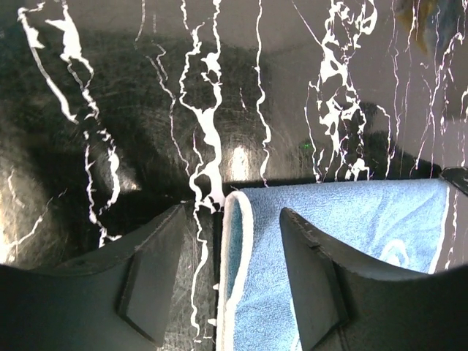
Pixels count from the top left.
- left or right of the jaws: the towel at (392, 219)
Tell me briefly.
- Confirmed: right.
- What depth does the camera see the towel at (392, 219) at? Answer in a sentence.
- I'd estimate 9.3 inches.
